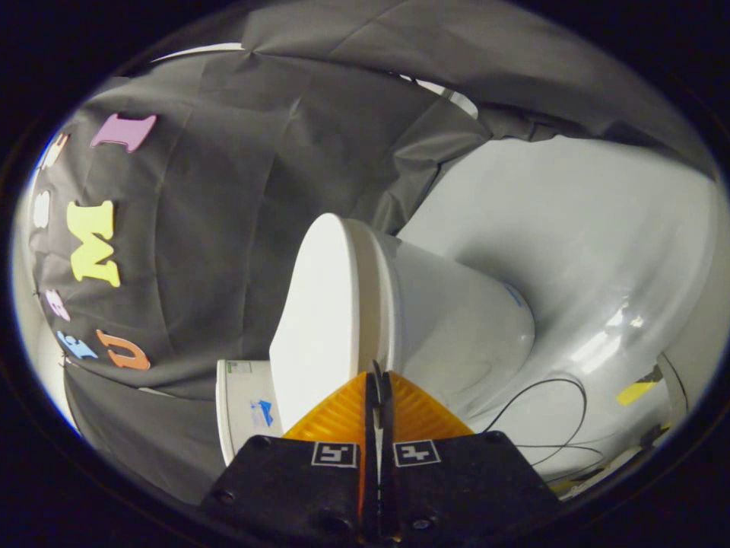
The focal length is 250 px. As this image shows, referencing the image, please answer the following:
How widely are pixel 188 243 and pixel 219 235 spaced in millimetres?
114

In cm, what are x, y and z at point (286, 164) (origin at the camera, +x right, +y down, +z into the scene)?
(-25.7, -40.4, 68.5)

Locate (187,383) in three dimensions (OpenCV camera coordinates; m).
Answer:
(-0.931, 0.637, 0.874)

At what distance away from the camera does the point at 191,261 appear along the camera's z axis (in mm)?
672

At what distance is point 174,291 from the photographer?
26.70 inches

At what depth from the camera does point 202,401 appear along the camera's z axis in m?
0.930

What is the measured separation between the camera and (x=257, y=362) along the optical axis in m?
0.552

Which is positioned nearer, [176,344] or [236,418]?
[236,418]

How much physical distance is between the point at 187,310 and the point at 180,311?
0.103 feet

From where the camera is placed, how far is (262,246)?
800 mm

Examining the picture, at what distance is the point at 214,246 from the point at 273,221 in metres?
0.224

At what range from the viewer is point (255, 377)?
50.4 cm

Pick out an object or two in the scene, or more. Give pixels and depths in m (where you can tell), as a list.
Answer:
- bowl [463,327]
- glossy white floor [607,243]
- black cloth wall [227,190]: 0.629 m
- thin black cable [585,399]
- tank [242,408]: 0.410 m

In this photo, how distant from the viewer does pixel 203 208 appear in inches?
24.16

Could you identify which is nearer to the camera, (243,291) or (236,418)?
(236,418)

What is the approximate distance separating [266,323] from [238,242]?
1.411 feet

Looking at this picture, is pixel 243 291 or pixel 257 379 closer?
pixel 257 379

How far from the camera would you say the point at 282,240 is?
828mm
